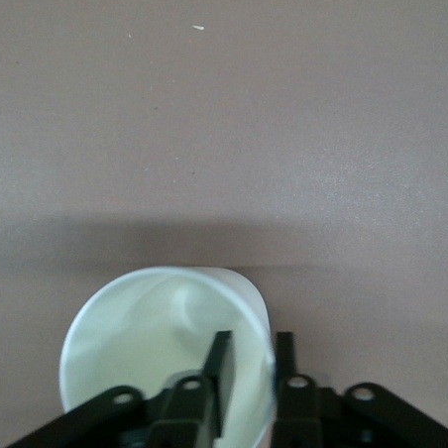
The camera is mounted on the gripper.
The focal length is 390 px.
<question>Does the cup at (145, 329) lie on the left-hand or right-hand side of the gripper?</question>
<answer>I'm going with left.</answer>
